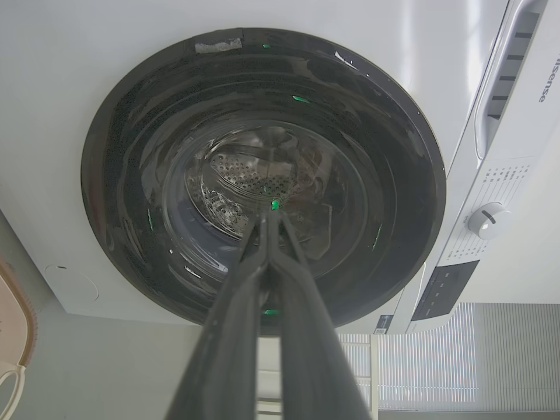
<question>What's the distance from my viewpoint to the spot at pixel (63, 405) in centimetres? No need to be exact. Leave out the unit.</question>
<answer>64</answer>
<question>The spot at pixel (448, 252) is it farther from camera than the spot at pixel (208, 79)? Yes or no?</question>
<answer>Yes</answer>
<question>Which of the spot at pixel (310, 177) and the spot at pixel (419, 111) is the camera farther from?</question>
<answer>spot at pixel (310, 177)</answer>
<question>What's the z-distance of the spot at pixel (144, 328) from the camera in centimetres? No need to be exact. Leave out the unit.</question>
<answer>100</answer>
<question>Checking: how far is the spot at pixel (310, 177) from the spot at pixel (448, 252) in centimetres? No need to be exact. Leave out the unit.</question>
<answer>27</answer>
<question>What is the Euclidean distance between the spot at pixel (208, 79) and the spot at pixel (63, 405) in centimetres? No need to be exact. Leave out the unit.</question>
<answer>81</answer>
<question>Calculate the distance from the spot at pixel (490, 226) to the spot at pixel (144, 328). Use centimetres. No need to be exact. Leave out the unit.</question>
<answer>105</answer>
